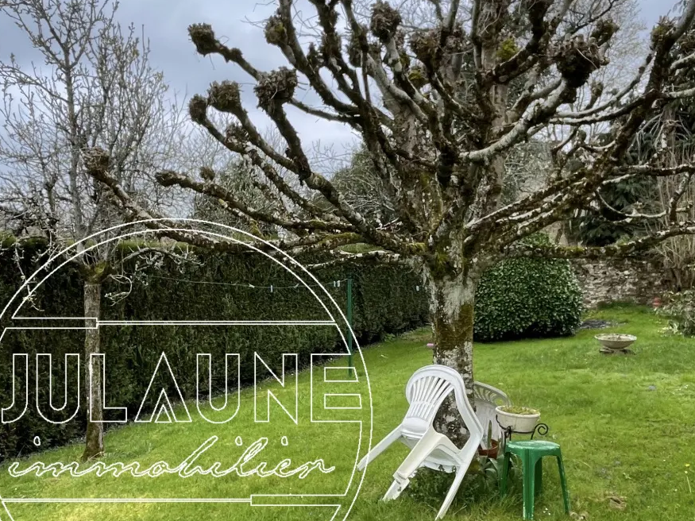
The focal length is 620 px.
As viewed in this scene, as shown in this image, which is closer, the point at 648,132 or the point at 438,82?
the point at 438,82

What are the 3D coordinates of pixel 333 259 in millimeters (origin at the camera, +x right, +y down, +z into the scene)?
(-77, -5, 4382)

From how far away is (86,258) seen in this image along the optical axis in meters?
5.85

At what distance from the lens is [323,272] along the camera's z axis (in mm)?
10422

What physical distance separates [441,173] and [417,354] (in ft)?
23.4

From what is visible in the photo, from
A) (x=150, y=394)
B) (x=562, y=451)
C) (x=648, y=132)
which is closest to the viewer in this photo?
(x=562, y=451)

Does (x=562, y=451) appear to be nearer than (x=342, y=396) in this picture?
Yes

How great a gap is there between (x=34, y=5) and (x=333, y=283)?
606 cm

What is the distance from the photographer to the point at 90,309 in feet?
18.4

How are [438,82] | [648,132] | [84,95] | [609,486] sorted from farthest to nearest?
[648,132] → [84,95] → [609,486] → [438,82]

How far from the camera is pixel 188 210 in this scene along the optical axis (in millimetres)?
10351

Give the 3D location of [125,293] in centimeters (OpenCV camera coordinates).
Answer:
(-193, 30, 557)

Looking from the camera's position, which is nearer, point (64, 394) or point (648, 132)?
point (64, 394)

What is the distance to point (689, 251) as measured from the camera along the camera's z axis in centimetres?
1529

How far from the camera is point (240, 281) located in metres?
8.26

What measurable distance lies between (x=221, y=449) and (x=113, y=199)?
7.70 feet

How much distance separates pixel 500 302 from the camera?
12403 millimetres

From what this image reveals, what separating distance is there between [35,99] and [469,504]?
558cm

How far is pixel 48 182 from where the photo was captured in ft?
19.2

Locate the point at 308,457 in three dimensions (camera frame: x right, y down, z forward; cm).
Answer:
(-29, 160, 501)

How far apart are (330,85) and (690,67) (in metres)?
2.45

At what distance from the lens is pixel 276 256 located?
481cm

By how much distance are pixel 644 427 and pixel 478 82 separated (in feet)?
12.2
